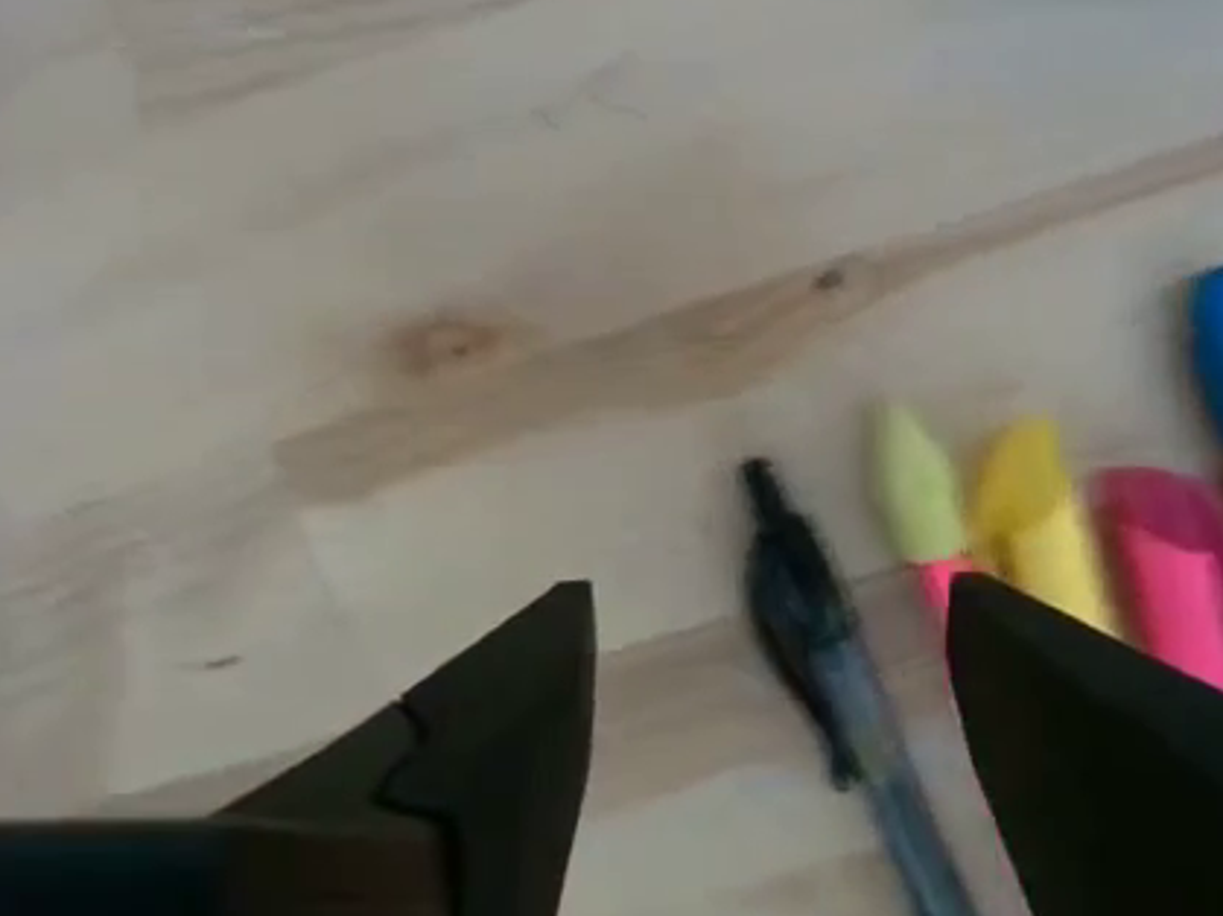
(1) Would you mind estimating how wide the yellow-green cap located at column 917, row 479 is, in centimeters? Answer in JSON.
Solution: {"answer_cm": 1.4}
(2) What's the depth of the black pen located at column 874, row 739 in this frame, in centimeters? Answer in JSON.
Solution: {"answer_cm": 15.6}
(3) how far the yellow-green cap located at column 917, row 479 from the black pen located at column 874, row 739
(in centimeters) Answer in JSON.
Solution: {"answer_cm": 4.4}
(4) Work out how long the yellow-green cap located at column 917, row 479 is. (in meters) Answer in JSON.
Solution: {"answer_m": 0.024}
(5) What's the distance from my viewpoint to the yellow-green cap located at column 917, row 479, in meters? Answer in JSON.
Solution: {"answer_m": 0.150}
